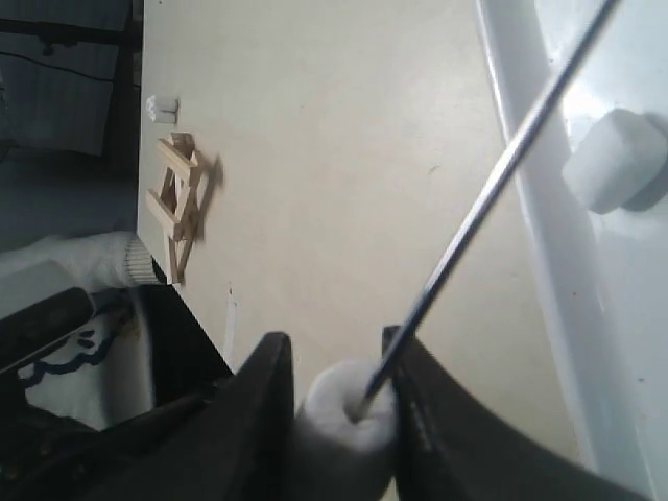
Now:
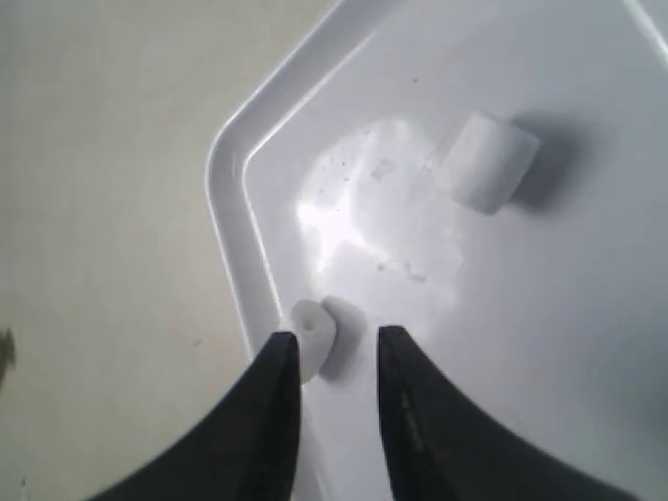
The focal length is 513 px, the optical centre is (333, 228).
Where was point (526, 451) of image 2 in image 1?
on the gripper
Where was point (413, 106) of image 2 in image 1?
out of view
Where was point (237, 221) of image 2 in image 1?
[513, 17]
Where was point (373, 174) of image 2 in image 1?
out of view
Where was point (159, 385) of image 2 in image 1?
[378, 213]
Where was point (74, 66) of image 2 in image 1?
out of view
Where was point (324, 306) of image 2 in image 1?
[642, 121]
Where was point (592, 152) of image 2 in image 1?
out of view
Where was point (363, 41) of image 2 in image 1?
out of view
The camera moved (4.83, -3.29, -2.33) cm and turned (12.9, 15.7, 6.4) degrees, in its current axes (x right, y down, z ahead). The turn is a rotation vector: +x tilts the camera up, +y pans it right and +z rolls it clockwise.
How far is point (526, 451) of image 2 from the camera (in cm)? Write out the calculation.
Same point in image 1: it moves with the camera, so can't triangulate
Depth by eye: about 6.9 cm
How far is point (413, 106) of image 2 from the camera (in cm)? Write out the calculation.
Same point in image 1: out of view, so can't triangulate
Depth by eye: about 17.8 cm
